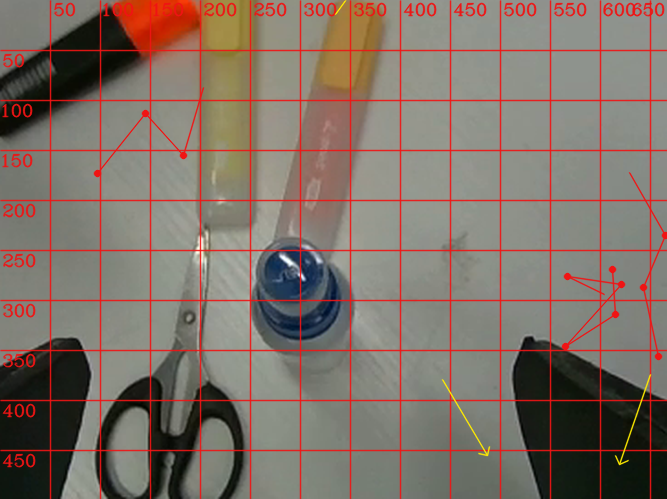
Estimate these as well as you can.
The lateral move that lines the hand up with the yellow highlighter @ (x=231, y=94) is 0.03 meters left.
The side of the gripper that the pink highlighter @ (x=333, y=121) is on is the right.
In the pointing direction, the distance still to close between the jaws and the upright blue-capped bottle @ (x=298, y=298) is 0.02 meters.
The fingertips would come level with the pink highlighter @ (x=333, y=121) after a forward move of 0.16 meters.
